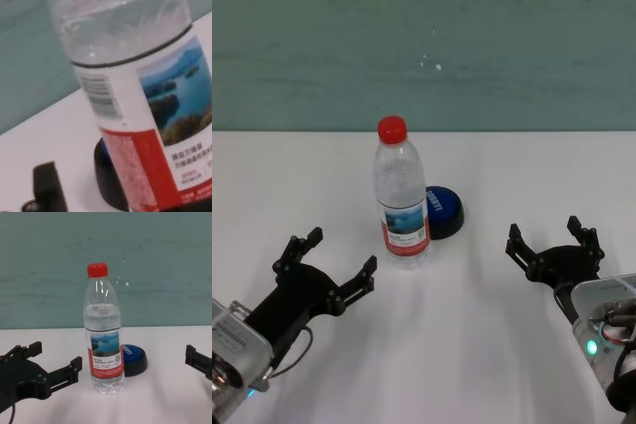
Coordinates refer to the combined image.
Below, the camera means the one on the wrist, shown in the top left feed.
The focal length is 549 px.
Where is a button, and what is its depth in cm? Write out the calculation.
Location: (107, 178)
Opposite edges: (94, 147), (118, 209)
Size in the image = √((118 - 94)² + (209 - 147)²) = 66 px
Physical size ≈ 4.3 cm
Depth = focal length · physical size / size in the image = 549 · 4.3 / 66 = 35.8 cm
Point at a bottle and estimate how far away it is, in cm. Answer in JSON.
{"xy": [130, 31], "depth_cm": 24.6}
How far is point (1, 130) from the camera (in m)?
0.560
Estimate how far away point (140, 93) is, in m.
0.253
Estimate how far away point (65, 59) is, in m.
0.588
